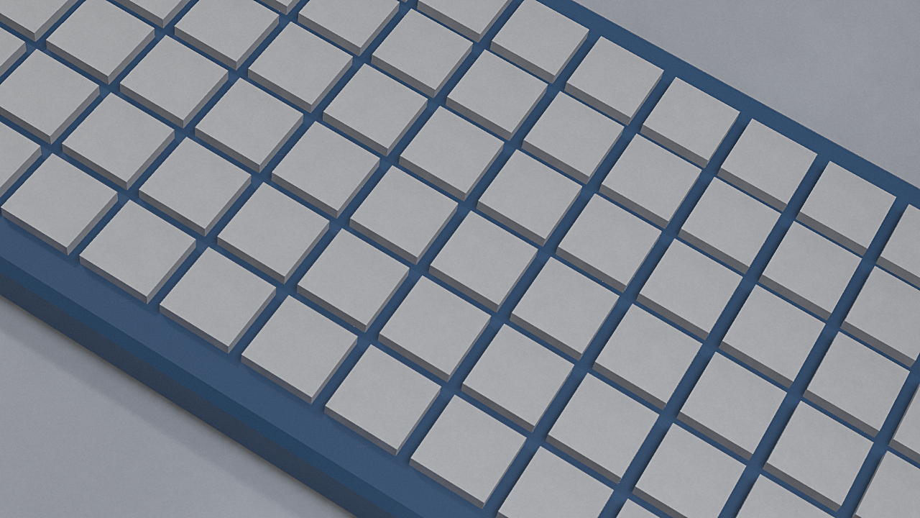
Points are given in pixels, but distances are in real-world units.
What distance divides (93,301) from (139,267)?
0.035 feet

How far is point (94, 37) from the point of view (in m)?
0.352

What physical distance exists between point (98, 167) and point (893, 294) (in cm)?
16.4

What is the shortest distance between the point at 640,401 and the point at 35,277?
4.72 inches

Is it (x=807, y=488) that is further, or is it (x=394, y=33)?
(x=394, y=33)

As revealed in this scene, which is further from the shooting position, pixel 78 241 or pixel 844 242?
pixel 844 242

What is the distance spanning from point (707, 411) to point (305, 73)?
0.110 meters

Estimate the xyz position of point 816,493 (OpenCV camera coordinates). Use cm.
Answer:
(6.8, 4.5, 31.8)

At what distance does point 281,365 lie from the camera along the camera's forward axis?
1.040ft

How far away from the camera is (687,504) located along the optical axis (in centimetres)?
31.3

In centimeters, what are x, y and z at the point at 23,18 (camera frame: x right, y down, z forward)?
(-9.2, -5.1, 35.2)

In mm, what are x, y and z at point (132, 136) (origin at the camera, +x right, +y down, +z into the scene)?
(-67, -25, 340)

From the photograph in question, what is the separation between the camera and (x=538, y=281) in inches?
13.17

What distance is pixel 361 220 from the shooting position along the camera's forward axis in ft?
1.104

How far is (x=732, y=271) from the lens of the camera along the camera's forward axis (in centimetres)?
34.2

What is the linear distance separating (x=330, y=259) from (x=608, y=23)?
92 millimetres

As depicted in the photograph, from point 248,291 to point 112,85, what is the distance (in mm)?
59

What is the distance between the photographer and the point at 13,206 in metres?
0.328

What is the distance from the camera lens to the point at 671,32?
0.396 m

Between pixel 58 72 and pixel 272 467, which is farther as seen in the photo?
pixel 58 72

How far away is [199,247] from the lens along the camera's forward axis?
33.2 centimetres
